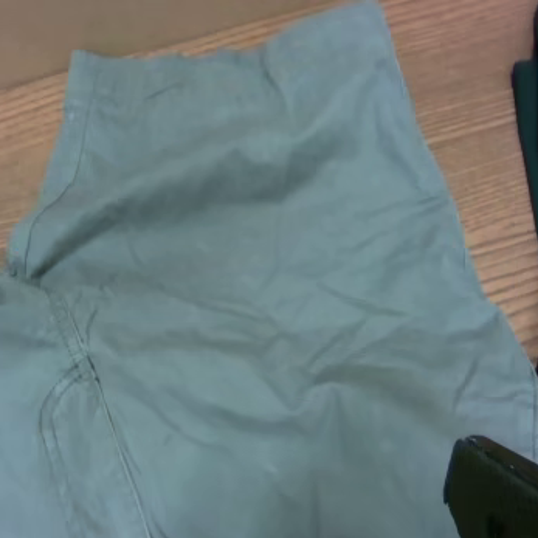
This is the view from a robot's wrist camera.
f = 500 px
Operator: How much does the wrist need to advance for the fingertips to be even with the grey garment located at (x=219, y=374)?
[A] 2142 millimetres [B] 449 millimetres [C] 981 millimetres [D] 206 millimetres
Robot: [D]
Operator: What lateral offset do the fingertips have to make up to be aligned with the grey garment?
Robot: 3 millimetres to the right
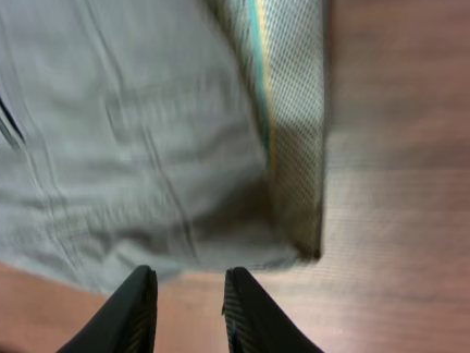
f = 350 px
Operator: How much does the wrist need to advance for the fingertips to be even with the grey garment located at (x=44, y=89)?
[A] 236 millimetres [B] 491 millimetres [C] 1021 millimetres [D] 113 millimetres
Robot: [D]
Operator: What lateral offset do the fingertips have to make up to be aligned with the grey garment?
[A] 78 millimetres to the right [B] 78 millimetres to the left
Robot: [B]
